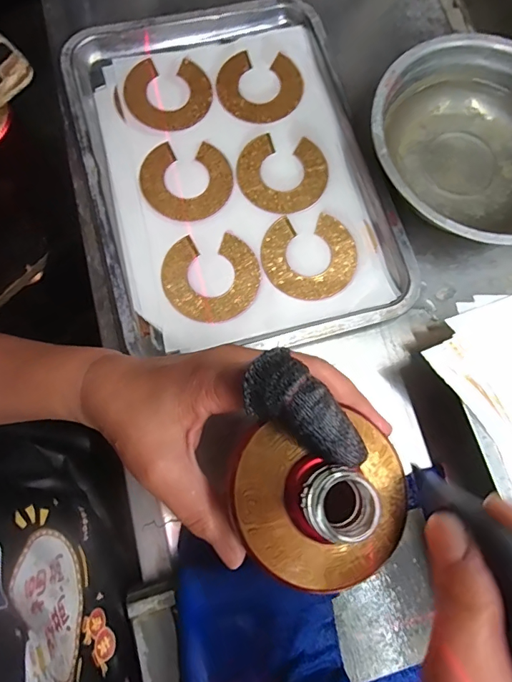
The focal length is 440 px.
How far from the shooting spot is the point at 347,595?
1.089ft

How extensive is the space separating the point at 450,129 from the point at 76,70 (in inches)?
14.32

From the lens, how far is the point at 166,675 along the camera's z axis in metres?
0.30

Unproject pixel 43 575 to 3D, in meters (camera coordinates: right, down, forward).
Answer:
(-0.130, 0.143, 0.266)

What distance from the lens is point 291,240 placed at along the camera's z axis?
1.297 feet

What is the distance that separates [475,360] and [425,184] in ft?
0.60

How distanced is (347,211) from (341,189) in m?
0.02

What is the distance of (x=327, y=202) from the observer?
0.40m

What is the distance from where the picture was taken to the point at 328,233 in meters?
0.40

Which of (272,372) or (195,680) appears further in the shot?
(195,680)

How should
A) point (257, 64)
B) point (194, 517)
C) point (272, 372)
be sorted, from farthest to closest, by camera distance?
point (257, 64) > point (194, 517) > point (272, 372)

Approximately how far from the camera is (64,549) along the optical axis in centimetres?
29.6

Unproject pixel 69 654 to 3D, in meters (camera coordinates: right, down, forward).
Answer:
(-0.115, 0.193, 0.270)

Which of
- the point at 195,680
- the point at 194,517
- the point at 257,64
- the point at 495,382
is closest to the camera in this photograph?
the point at 194,517

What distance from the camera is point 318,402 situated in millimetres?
177

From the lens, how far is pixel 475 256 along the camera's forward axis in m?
0.41

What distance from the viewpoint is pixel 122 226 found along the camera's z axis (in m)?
0.37

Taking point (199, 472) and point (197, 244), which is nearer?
point (199, 472)

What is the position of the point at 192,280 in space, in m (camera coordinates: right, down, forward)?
(-0.055, -0.053, 0.377)

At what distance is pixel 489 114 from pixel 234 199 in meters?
0.26

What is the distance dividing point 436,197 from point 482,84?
115 millimetres

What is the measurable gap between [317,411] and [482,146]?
1.263 ft

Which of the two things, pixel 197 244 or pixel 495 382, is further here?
pixel 197 244
